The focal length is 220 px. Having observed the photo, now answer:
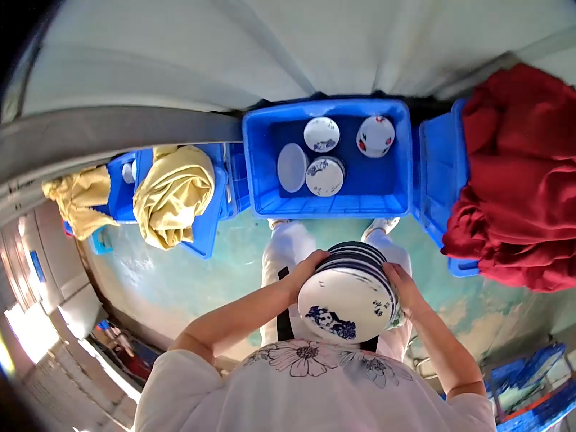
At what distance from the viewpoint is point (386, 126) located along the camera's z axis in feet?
2.736

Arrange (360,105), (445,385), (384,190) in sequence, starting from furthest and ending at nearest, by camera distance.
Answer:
(384,190), (360,105), (445,385)

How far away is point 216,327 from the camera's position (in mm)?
307

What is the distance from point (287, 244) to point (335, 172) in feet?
1.132

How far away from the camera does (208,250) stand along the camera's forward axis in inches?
36.75

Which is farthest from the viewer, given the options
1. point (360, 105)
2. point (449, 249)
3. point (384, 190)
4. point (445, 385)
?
point (384, 190)

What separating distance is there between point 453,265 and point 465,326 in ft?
4.027

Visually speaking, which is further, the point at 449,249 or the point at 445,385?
the point at 449,249

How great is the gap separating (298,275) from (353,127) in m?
0.778

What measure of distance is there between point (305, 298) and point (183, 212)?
2.229 ft

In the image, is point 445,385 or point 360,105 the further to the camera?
point 360,105

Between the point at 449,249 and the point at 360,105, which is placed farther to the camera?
the point at 360,105

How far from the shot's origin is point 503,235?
30.6cm

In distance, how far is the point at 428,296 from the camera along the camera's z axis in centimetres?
106.6

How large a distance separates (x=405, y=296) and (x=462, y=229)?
0.236m

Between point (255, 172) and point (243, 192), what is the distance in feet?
0.353

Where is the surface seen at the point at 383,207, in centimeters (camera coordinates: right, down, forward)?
(37.2, -3.6, 81.5)

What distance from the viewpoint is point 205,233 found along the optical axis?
3.051 ft

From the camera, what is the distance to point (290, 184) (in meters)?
1.009

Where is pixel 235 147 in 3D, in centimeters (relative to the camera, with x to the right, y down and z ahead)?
(-22.3, -28.1, 86.6)

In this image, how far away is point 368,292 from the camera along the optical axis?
31.7cm

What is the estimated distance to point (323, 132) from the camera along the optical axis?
2.922 ft

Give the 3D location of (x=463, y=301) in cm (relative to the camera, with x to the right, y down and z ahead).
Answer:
(109.2, 54.2, 99.0)
